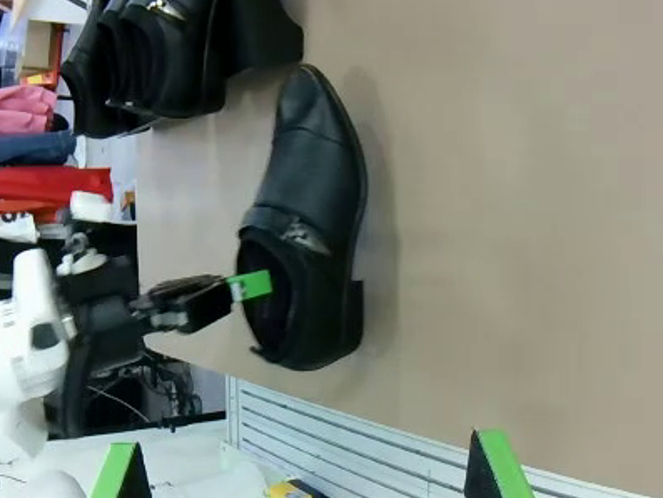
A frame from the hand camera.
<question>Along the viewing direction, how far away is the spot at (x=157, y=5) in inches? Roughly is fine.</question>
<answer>roughly 23 in</answer>
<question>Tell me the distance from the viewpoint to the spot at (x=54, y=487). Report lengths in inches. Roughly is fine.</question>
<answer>roughly 32 in</answer>
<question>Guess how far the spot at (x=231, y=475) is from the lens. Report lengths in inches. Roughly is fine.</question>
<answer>roughly 38 in</answer>
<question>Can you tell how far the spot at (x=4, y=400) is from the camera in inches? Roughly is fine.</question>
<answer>roughly 17 in</answer>
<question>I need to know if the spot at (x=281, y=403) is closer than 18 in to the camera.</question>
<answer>nope</answer>
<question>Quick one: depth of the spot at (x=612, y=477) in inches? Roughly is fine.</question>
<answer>roughly 15 in</answer>
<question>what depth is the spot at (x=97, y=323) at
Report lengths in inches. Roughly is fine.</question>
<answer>roughly 18 in</answer>
